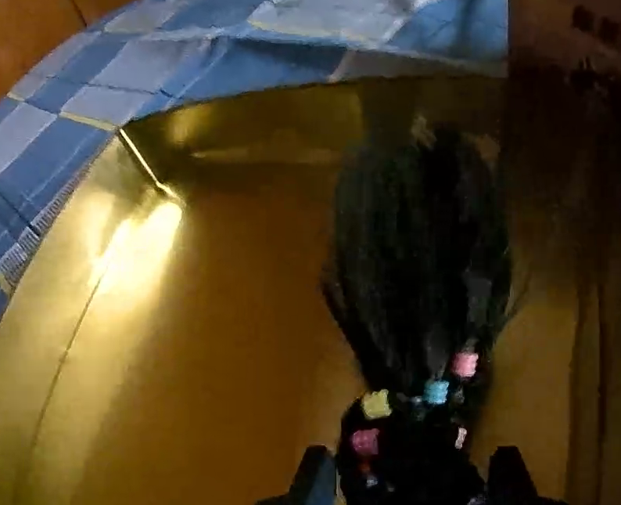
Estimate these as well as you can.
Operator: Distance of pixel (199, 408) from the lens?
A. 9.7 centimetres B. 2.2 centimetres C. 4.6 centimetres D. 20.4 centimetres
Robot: D. 20.4 centimetres
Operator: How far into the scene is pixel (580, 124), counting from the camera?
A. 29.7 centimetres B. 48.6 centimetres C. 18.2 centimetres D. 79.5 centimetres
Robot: C. 18.2 centimetres
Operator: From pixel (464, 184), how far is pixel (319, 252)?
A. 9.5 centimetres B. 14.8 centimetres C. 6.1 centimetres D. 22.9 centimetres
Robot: A. 9.5 centimetres
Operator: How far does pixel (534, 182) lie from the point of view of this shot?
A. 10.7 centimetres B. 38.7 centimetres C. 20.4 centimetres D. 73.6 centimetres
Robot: C. 20.4 centimetres
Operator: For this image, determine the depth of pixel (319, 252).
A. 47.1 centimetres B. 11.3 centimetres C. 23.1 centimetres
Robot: C. 23.1 centimetres
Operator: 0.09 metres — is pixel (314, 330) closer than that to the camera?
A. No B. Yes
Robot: A. No
